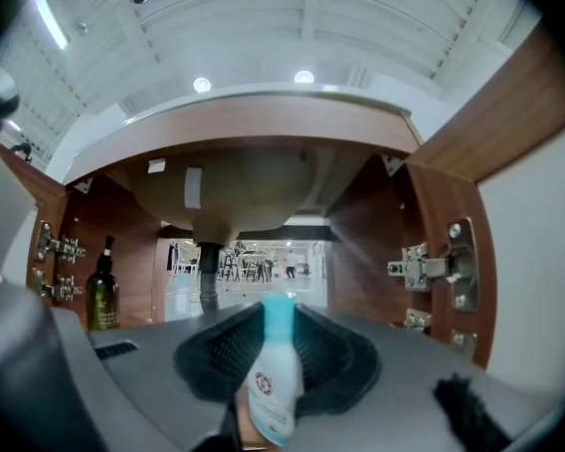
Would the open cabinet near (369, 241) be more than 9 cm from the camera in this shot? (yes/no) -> Yes.
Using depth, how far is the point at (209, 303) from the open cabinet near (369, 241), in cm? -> About 29.4 cm.
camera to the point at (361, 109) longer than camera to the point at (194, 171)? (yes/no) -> No.
